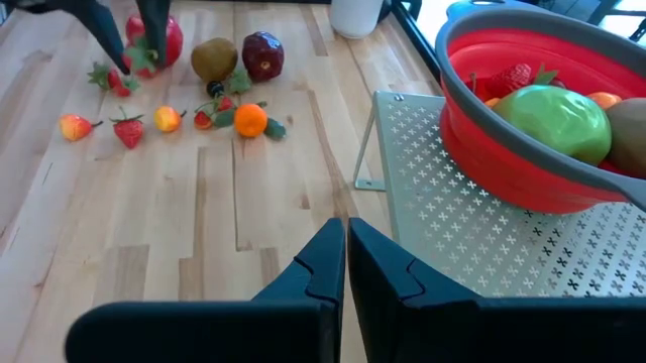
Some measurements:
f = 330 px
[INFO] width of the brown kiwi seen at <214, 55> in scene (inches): 2.7
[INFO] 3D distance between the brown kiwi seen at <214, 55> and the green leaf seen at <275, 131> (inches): 5.9
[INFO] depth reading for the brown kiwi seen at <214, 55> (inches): 18.8
